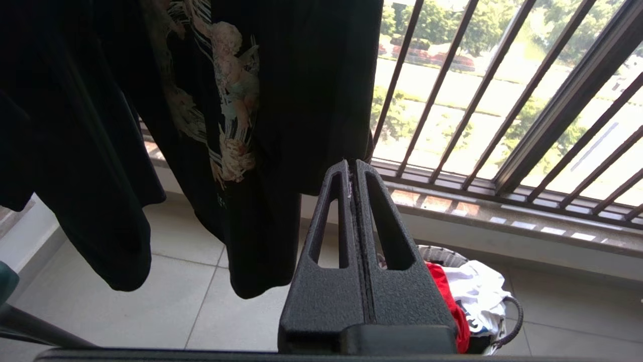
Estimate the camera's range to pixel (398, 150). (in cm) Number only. 124.8
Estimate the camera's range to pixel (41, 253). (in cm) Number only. 119.1
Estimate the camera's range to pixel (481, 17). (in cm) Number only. 85.6
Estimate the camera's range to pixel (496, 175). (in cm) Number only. 129.6
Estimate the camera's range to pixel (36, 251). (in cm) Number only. 116.8
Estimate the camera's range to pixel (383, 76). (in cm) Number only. 102.1
